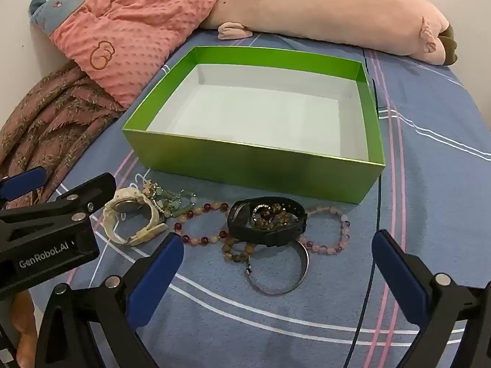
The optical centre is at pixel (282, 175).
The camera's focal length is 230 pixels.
(1) Measured from the camera, what are the coordinates of the long pink plush toy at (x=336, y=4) along x right, y up, z backward? Please use mm.
Solution: (133, 383, -405)
